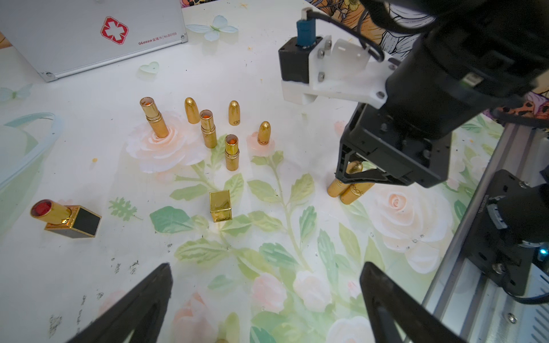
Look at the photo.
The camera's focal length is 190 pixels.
Homework: in the wrist camera image, how far above or below the gripper axis is the silver first-aid case at pixel (69, 36)? (Unit: m)
=> up: 0.12 metres
On which side, left or right, of the fingers is the silver first-aid case at pixel (69, 36)?
=> left
how far till the fingertips are even with the silver first-aid case at pixel (69, 36)
(Unit: m)
=> roughly 0.29 metres
